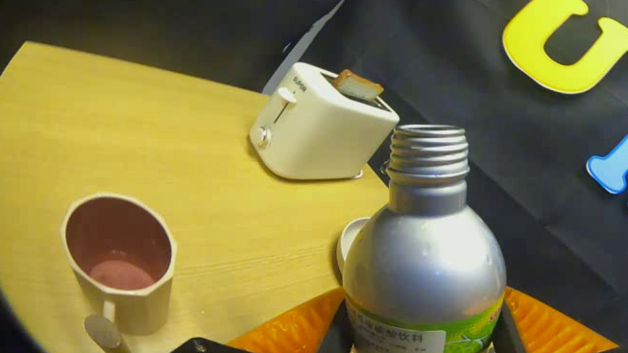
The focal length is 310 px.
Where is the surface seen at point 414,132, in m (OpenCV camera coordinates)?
(0.031, -0.016, 0.095)

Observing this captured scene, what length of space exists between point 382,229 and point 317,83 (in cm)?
38.8

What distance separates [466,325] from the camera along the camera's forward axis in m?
0.09

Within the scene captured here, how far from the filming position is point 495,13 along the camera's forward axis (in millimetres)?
564

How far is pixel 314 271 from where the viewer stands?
1.170 ft

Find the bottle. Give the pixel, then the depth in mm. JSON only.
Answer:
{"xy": [423, 289], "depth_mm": 87}

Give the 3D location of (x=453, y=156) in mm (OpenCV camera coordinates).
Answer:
(43, -7, 91)

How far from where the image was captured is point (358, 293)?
4.06 inches

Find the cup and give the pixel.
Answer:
[119, 263]

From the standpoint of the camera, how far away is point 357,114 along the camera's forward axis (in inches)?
18.02

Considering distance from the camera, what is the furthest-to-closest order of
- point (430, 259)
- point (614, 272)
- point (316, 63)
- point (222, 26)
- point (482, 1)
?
point (316, 63)
point (222, 26)
point (482, 1)
point (614, 272)
point (430, 259)

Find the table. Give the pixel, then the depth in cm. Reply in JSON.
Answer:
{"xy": [229, 231], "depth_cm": 36.3}

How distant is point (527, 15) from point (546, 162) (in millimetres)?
412

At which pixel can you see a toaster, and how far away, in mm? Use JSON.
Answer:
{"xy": [320, 131], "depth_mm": 453}

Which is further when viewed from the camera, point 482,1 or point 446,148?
point 482,1

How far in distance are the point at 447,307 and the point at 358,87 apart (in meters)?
0.46

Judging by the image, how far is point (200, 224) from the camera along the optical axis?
350 millimetres

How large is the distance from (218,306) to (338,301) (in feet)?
0.60

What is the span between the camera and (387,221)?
10.4 cm

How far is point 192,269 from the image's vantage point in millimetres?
291

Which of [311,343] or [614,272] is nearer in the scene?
[311,343]
